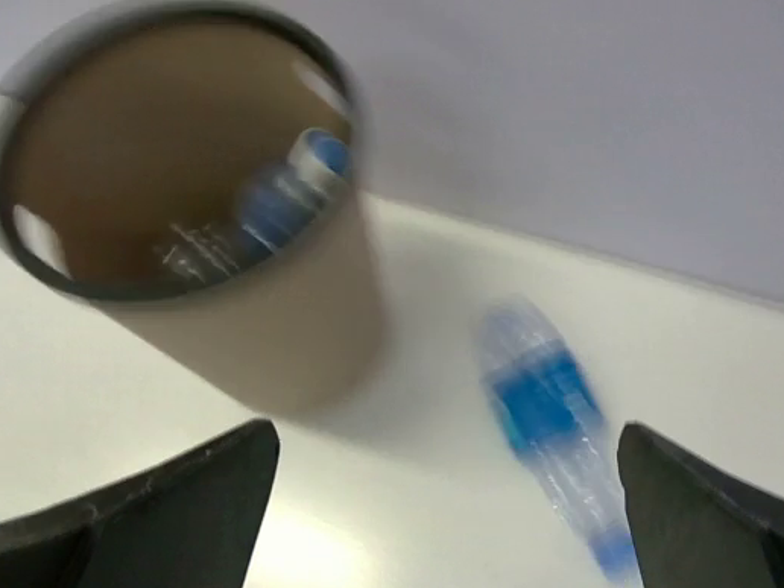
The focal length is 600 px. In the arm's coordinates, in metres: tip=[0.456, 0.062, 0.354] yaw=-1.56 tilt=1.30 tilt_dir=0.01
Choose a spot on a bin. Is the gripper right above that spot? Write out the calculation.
Bin: at (272, 347)
Going straight down, the gripper lands at: (469, 565)
Error right in the image ≈ -0.127 m
Error up in the image ≈ 0.122 m
Image right, in the arm's axes = (cos(yaw), sin(yaw)) = (cos(-1.56), sin(-1.56)) = (0.011, -1.000)
Image up, in the arm's axes = (-sin(yaw), cos(yaw)) = (1.000, 0.011)
Move = error right × image right + error up × image up = -0.127 × (0.011, -1.000) + 0.122 × (1.000, 0.011) = (0.121, 0.128) m
New position = tip + move = (0.456, 0.062) + (0.121, 0.128) = (0.577, 0.190) m
Distance to move = √(0.121² + 0.128²) = 0.176 m
Lined up (within 0.02 m)? 0.176 ≥ 0.02, so no
